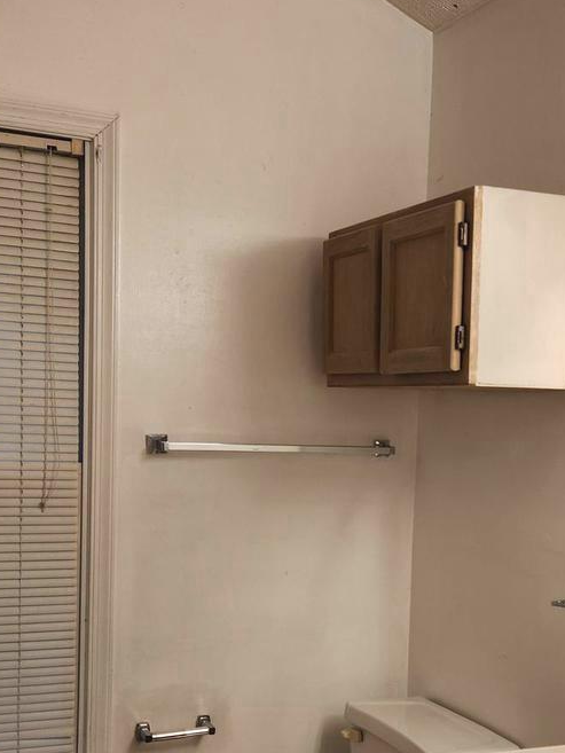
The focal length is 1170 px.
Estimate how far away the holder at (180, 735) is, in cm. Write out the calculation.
Endpoints: (133, 737), (215, 726)
True size ≈ 20.6 cm
Size in pixels = √((215 − 133)² + (737 − 726)²) = 83 px
Depth = focal length × true size ÷ size in pixels = 1170 × 20.6 ÷ 83 = 290.4 cm
